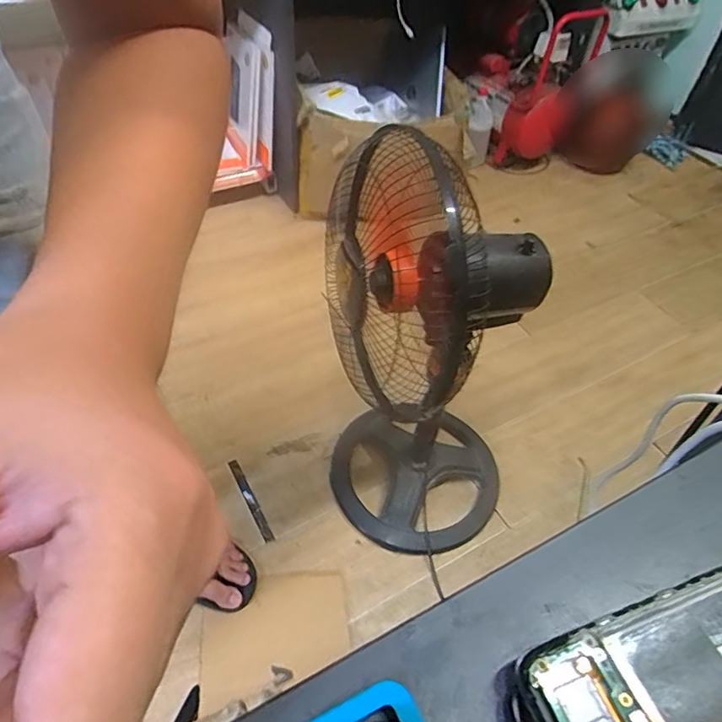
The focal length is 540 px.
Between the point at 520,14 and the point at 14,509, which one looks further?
the point at 520,14

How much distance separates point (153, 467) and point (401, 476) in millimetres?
921

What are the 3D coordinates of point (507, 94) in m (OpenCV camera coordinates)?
(0.476, -0.866, 1.758)

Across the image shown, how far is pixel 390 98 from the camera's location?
1721mm

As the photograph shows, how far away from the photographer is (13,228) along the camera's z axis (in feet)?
1.506

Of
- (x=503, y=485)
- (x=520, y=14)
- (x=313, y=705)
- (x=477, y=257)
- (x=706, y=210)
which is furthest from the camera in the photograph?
(x=520, y=14)

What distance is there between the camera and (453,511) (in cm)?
102.3

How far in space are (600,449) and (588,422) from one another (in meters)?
0.071

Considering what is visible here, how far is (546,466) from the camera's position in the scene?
1.074 meters

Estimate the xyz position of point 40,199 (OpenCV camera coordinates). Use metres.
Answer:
(-0.277, -0.140, 0.467)

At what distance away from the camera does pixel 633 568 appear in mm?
159

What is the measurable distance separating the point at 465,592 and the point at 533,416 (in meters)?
1.080

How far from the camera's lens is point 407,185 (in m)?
0.730

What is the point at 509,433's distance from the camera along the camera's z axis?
113.3 cm

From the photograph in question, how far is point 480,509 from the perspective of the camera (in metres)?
1.028

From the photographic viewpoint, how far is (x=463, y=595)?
6.22 inches

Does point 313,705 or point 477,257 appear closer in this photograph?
point 313,705

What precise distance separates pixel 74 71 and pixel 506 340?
1153mm

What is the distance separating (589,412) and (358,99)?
106.5 cm

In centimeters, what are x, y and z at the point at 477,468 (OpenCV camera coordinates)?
(23.2, 21.3, 107.1)

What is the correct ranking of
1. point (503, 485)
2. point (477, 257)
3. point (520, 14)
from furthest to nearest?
point (520, 14) → point (503, 485) → point (477, 257)

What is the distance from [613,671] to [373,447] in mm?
968
